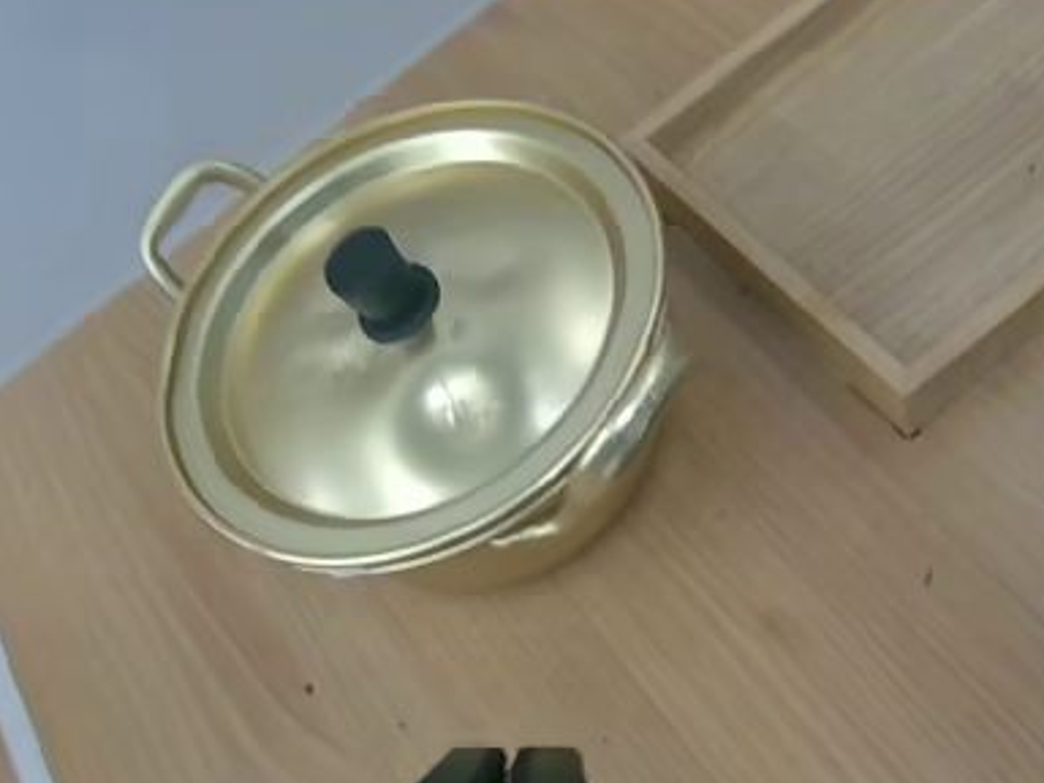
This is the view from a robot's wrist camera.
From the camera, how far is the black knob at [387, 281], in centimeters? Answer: 26.9 centimeters
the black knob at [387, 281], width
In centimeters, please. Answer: 1.9 centimeters
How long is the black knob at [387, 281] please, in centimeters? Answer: 3.0 centimeters
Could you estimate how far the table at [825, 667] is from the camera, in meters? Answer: 0.294 meters
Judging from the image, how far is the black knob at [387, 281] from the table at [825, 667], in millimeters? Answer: 156 millimeters
